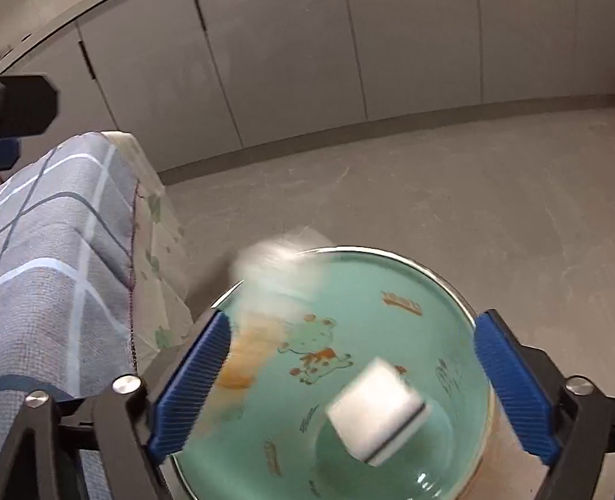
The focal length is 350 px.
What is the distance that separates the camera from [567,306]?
0.563 meters

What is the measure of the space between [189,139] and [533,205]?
3.543ft

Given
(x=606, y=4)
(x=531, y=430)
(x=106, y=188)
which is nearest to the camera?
(x=531, y=430)

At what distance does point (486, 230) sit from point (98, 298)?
0.786m

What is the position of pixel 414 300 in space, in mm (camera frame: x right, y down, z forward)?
(76, 37, 247)

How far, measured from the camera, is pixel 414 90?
3.292 ft

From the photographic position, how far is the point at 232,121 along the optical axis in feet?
3.550

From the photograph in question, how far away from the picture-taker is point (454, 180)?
91.0 cm

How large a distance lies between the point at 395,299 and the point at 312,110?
93.2 centimetres

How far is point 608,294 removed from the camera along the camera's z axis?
53.9cm

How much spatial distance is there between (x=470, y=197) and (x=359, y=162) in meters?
0.372

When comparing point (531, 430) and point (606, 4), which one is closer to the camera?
point (531, 430)

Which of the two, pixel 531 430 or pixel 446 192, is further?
pixel 446 192

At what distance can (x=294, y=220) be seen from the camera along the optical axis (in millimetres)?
956

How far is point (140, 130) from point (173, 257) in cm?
77.4

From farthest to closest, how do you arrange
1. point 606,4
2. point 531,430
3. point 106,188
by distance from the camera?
point 606,4 > point 106,188 > point 531,430

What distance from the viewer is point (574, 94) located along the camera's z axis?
95.0 cm

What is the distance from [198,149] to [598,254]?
1.230 m

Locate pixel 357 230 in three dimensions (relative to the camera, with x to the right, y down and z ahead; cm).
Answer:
(12.3, -4.7, 87.4)

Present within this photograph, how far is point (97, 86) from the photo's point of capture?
95.5cm

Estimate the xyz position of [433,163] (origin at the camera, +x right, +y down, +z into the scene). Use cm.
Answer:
(37.1, -25.4, 98.1)

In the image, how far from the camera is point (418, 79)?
0.975m
